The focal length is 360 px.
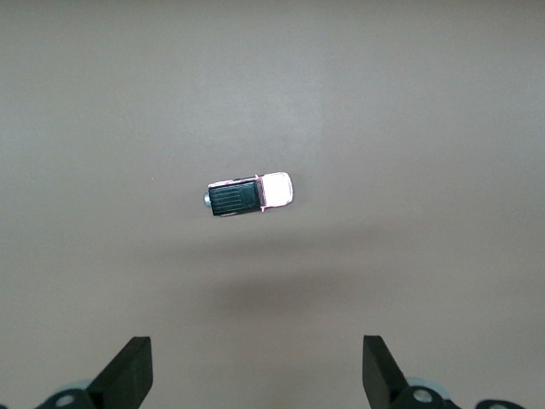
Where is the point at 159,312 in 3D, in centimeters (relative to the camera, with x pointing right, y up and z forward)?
(-18.7, -17.9, 59.4)

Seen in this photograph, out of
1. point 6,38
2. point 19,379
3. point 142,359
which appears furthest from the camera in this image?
point 19,379

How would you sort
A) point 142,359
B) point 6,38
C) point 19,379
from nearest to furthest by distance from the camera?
point 142,359, point 6,38, point 19,379

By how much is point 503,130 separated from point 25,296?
0.818 meters

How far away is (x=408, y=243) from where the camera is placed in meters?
0.577

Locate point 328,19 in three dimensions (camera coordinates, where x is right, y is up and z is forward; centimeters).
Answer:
(8.4, 27.8, 53.7)

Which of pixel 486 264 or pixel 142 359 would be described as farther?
pixel 486 264

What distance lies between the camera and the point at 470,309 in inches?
23.21

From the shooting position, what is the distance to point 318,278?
58.5 centimetres

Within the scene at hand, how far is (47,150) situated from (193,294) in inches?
12.71

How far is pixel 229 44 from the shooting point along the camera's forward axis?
1.781ft

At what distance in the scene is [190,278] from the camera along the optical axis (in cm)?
58.8

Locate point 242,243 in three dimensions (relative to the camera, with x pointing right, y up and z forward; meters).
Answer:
(-0.047, -0.064, 0.580)

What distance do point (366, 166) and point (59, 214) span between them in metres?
0.495

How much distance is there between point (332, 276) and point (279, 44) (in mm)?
372

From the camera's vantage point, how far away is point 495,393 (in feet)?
1.991

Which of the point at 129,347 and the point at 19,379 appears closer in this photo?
the point at 129,347

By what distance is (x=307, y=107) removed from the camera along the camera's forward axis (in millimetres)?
554

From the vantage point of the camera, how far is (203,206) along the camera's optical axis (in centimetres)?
57.4

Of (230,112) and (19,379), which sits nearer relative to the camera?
(230,112)

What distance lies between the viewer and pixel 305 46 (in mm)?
542

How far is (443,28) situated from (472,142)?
18.1 cm

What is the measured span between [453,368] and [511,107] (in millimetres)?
442
